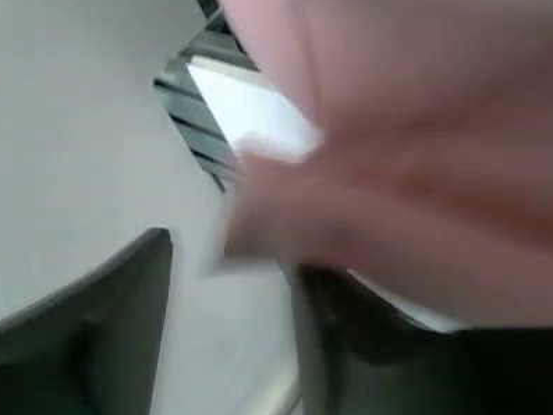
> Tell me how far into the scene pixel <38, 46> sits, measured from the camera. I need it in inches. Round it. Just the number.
8
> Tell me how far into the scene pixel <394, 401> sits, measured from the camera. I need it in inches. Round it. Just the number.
2
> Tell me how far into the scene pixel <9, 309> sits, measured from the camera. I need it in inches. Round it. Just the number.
10
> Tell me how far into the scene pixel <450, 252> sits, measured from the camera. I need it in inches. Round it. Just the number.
5
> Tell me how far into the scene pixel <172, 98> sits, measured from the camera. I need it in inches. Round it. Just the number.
10
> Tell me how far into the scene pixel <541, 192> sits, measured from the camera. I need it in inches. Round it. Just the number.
5
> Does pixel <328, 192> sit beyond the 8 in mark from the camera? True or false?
False
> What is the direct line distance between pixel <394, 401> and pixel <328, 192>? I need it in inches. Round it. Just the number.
3
